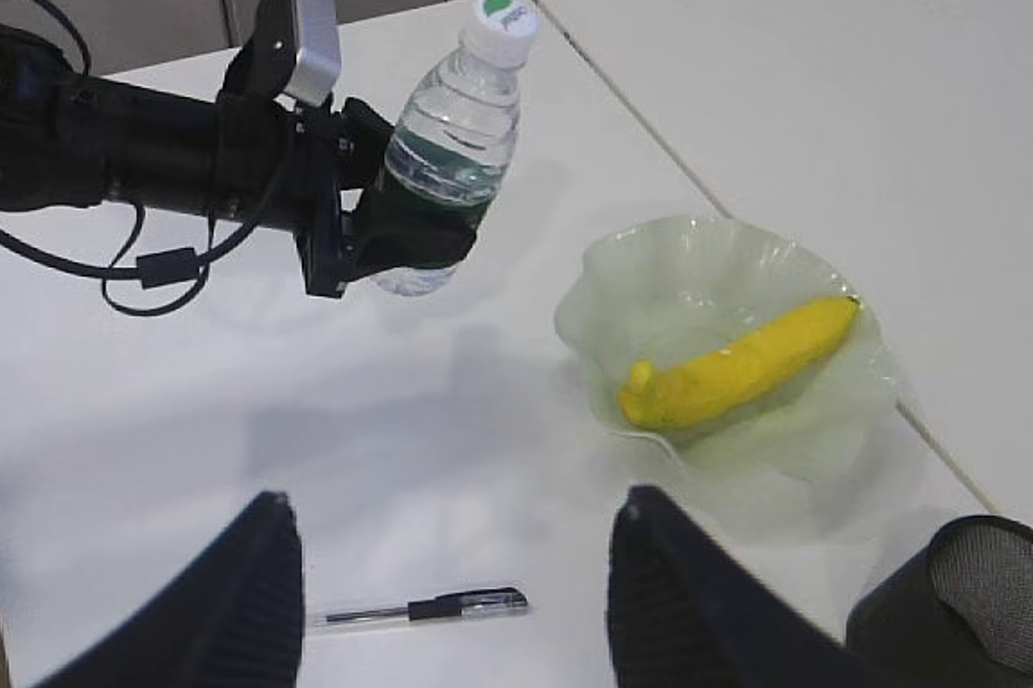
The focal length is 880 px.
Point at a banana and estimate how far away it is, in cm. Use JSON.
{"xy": [679, 397], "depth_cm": 56.5}
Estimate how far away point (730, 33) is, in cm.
89.9
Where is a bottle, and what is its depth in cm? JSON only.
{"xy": [455, 133], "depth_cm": 42.4}
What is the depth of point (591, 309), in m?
0.614
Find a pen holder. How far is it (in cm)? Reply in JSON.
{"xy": [947, 622], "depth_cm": 42.2}
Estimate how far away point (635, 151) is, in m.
0.780
